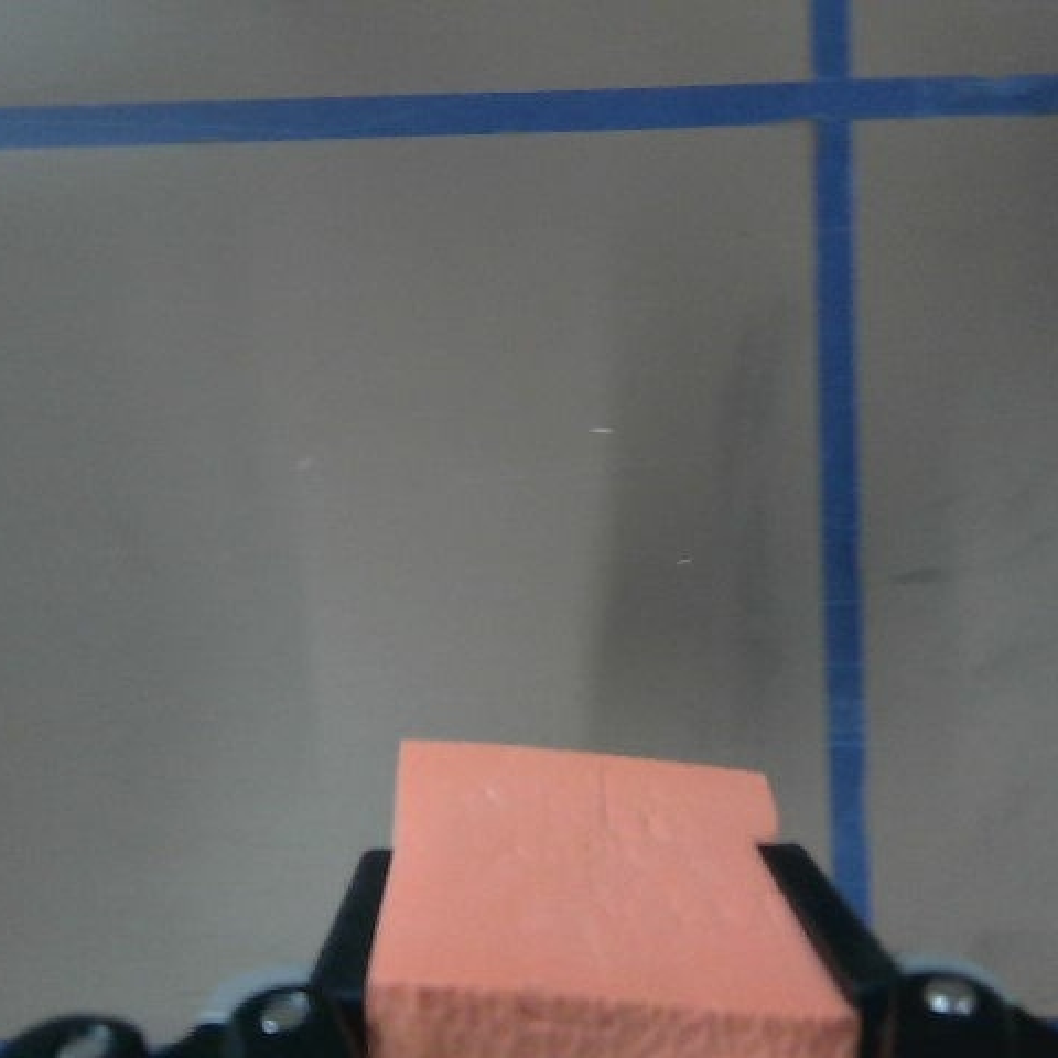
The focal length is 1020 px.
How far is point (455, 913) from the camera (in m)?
0.133
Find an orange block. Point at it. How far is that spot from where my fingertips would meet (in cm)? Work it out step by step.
Where the fingertips would meet: pixel (581, 901), depth ≈ 16.0 cm
Orange block: pixel (585, 904), depth ≈ 13.7 cm
Ahead = object depth - fingertip depth = 13.7 - 16.0 = -2.3 cm
Right of the fingertips ≈ -0.1 cm
Down from the fingertips ≈ -0.8 cm
Straight-line distance = sqrt(ahead^2 + right^2 + down^2) = sqrt((-2.3)^2 + (-0.1)^2 + (-0.8)^2) = 2.4 cm
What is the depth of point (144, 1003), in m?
0.268
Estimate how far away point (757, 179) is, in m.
0.251
